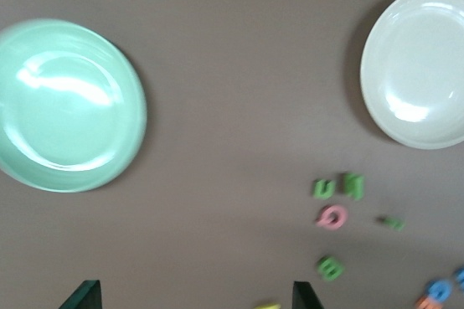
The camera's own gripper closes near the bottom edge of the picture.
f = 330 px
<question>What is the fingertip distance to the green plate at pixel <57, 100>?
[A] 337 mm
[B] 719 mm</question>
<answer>A</answer>
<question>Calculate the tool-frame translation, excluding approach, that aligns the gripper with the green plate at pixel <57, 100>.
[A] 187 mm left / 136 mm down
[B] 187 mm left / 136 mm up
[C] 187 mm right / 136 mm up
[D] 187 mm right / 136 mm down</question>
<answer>B</answer>
